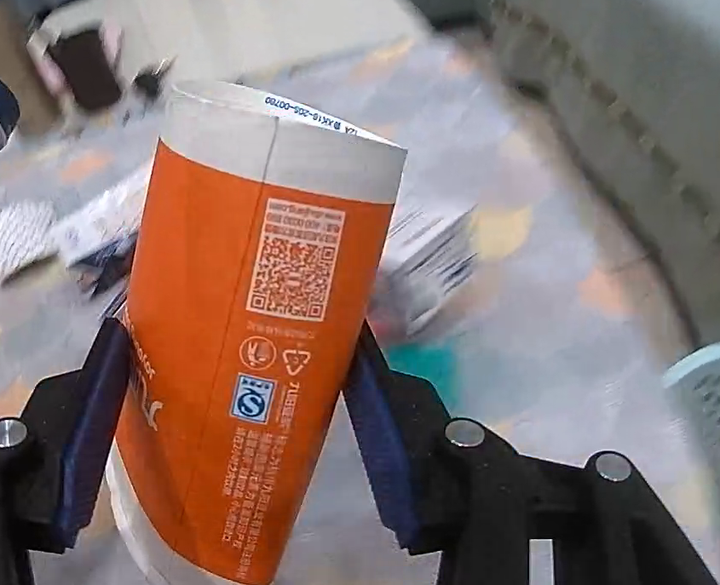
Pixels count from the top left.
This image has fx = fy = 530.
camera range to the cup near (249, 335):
97 millimeters
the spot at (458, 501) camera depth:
78 millimeters
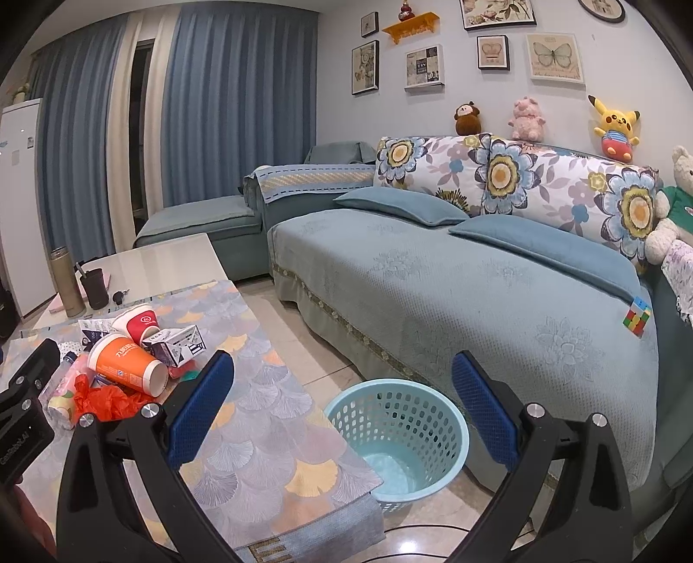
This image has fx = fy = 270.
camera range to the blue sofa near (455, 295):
529 millimeters
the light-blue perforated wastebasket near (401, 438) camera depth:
554 millimeters
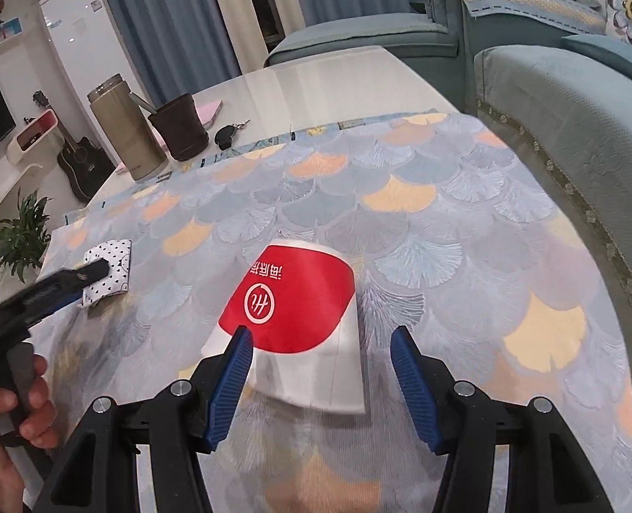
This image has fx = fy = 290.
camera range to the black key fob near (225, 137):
384 millimeters
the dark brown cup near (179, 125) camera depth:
359 millimeters
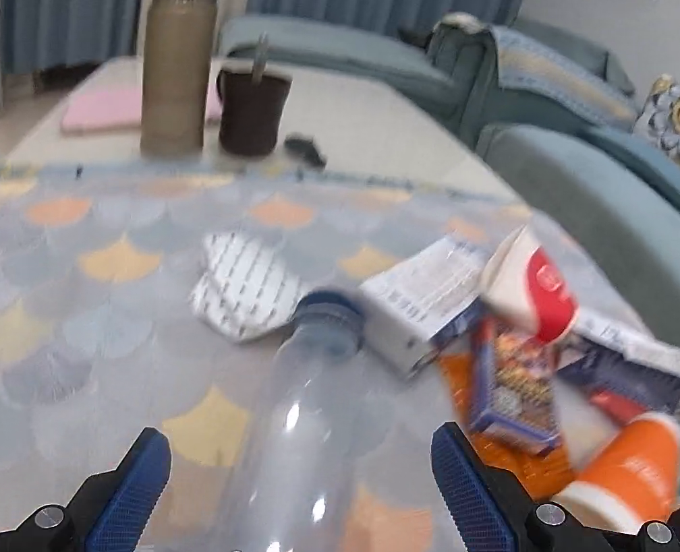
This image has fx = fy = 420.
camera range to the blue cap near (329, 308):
216 millimeters
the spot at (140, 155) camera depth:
401 millimeters
